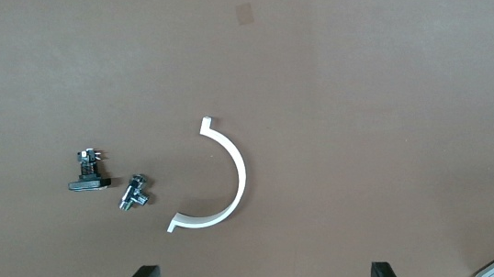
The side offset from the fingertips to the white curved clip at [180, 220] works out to 17 cm left.
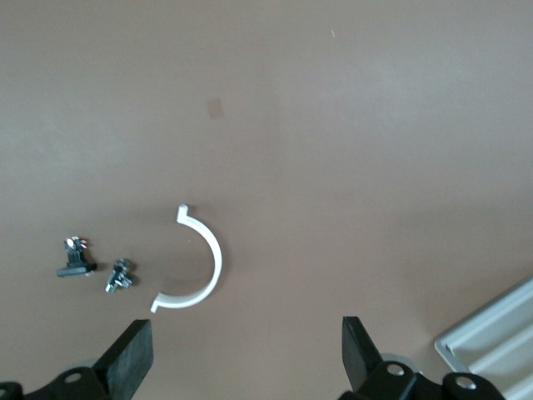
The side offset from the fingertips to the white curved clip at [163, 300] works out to 17 cm left.
